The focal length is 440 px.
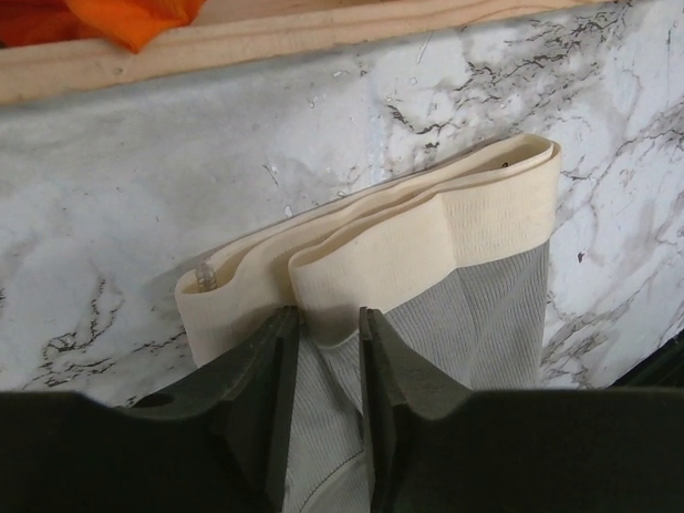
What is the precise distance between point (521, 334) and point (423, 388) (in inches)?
6.06

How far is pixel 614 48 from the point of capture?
0.676 ft

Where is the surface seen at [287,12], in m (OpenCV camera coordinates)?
(-0.015, -0.068, 0.121)

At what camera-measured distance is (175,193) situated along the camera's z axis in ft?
0.413

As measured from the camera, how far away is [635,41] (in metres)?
0.213

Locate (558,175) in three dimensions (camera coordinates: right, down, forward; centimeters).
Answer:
(8.6, -3.2, 17.2)

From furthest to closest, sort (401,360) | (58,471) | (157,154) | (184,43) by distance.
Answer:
(157,154) → (401,360) → (184,43) → (58,471)

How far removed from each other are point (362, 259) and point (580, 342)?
0.217 meters

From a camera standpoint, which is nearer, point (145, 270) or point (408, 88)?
point (145, 270)

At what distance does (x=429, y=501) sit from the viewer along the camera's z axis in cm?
4.3

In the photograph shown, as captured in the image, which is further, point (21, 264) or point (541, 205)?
point (541, 205)

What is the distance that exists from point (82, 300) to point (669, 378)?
0.468 m

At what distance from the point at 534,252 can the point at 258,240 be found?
0.122 m

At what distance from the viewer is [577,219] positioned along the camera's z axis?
0.779 feet

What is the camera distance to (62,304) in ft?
0.393

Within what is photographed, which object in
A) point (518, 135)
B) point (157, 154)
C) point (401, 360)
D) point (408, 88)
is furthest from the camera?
point (518, 135)

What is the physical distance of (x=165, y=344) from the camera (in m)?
0.139

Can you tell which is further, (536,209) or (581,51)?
(581,51)

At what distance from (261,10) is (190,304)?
3.29 inches

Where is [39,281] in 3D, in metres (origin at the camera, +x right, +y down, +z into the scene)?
(-0.081, 0.007, 0.115)

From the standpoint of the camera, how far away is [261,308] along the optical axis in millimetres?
141

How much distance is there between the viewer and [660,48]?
0.225 m

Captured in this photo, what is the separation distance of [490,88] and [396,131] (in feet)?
0.160
